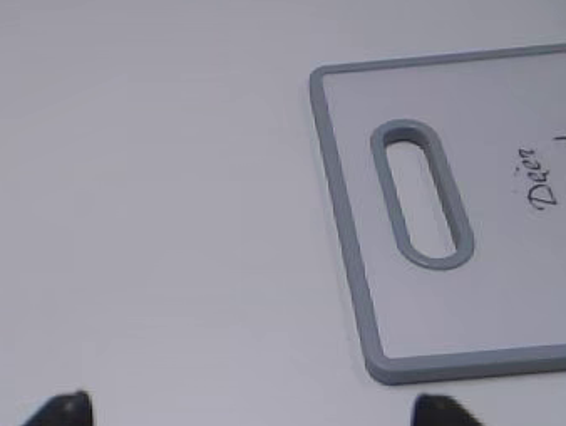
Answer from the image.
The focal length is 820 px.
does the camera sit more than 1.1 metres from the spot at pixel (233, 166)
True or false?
False
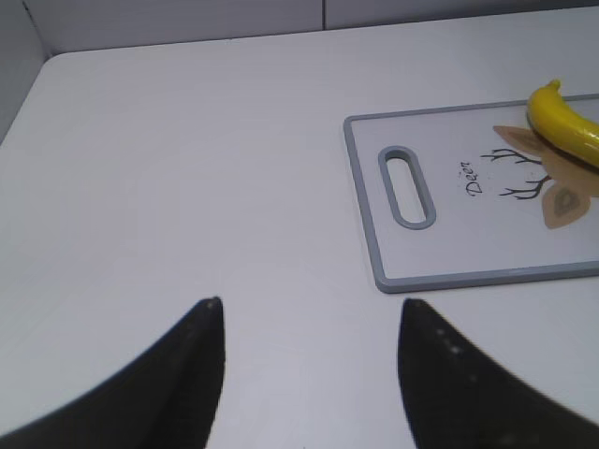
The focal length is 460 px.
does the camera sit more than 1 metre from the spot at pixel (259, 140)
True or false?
False
